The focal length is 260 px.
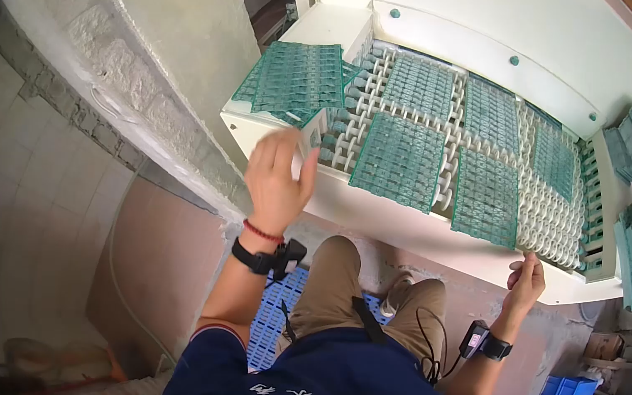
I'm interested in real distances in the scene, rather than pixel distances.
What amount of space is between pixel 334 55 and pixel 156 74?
1.315 ft

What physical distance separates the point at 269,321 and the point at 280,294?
0.261 ft

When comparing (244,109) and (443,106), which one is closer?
(244,109)

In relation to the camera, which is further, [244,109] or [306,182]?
[244,109]

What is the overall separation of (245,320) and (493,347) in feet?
1.385

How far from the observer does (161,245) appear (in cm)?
146.1

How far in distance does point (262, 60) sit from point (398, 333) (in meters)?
0.651

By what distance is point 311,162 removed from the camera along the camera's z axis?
0.319m

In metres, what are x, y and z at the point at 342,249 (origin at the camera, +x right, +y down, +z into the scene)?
(0.076, 0.149, 0.721)

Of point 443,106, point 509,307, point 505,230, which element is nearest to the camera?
point 509,307

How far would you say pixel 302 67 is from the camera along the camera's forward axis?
1.325 feet

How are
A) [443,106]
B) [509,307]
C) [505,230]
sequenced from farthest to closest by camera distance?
[443,106] > [505,230] > [509,307]

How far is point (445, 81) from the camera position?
500 millimetres

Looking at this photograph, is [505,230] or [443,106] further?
[443,106]

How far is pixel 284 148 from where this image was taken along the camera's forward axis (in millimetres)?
294

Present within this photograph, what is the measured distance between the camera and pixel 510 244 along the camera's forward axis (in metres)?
0.356

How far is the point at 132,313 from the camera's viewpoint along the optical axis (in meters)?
1.222

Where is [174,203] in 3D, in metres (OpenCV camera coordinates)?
(-0.940, 0.033, 1.505)

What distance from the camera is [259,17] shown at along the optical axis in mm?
2099

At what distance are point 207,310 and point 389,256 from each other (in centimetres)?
107.7

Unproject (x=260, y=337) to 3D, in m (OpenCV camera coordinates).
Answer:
(-0.146, 0.364, 0.584)

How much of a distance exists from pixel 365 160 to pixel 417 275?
39.35 inches

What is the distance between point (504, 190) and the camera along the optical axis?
1.289 ft
